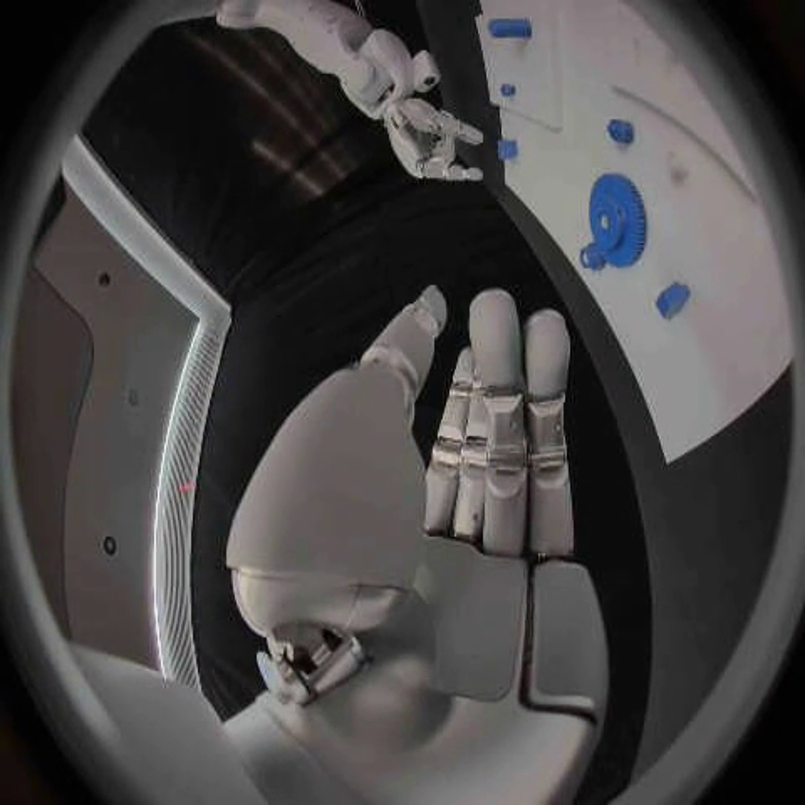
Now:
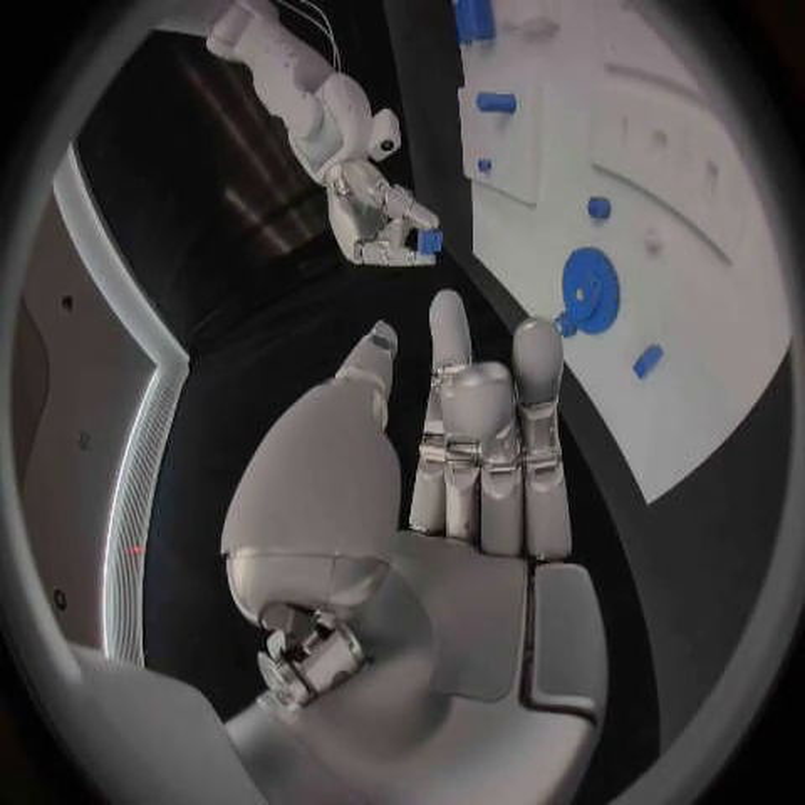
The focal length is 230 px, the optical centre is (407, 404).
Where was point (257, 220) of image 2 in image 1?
[287, 167]
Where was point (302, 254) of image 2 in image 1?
[336, 194]
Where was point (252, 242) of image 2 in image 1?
[284, 189]
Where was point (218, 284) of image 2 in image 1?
[254, 233]
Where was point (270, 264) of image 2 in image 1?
[305, 207]
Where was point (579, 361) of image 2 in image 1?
[607, 297]
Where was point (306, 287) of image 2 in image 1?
[342, 226]
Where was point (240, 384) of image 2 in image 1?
[281, 326]
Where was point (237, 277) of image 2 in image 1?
[272, 224]
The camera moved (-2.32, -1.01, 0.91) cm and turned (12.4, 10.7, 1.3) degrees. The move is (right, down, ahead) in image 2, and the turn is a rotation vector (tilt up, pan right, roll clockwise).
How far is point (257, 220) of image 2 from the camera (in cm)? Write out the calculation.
Same point in image 1: (287, 167)
Lens distortion: too large to triangulate
Estimated depth ≈ 94.5 cm
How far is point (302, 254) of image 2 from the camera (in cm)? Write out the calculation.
Same point in image 1: (336, 194)
Lens distortion: too large to triangulate
Estimated depth ≈ 120.4 cm
